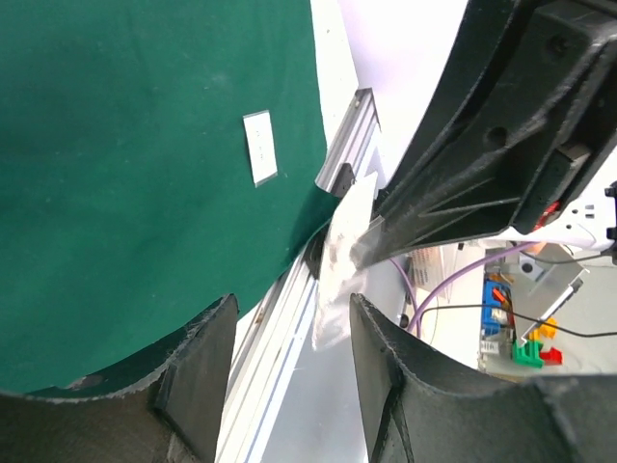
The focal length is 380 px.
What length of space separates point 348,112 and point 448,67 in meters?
0.518

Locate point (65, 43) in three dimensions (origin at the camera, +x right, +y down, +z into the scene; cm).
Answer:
(-14.5, -11.0, 21.5)

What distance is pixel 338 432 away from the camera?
2.083ft

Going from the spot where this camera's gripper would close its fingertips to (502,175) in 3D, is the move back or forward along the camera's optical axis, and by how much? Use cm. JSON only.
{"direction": "forward", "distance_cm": 2.1}

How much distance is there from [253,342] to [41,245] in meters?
0.240

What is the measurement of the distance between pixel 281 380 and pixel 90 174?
325 millimetres

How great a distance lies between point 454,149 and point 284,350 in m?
0.372

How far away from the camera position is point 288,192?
1.495 ft

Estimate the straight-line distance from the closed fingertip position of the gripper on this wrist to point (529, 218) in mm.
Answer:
117

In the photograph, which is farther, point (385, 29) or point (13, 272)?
point (385, 29)

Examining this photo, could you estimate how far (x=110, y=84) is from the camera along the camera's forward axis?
0.242 m

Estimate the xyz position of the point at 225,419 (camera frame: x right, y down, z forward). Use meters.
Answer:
(-0.087, 0.178, 0.361)

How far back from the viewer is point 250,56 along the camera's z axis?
1.229 feet

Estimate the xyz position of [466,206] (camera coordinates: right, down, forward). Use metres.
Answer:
(0.068, -0.012, 0.168)

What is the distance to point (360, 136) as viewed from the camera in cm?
67.5

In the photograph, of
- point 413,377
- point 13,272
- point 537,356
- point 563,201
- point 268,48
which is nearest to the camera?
point 413,377

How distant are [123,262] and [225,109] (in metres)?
0.168

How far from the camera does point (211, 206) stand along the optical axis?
1.094ft

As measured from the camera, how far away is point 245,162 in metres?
0.374

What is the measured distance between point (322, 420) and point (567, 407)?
60.0cm

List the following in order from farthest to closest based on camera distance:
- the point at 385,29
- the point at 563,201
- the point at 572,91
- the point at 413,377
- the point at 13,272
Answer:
the point at 385,29 > the point at 13,272 > the point at 563,201 > the point at 572,91 > the point at 413,377

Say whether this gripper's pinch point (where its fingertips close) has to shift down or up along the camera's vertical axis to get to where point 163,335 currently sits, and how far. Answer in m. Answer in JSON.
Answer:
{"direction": "down", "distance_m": 0.053}

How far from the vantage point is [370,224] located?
0.556 ft

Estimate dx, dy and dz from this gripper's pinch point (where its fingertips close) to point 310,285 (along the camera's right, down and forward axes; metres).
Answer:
(0.003, 0.045, 0.374)

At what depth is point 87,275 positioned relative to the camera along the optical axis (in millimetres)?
232

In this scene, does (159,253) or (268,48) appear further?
(268,48)

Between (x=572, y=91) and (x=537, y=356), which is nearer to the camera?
(x=572, y=91)
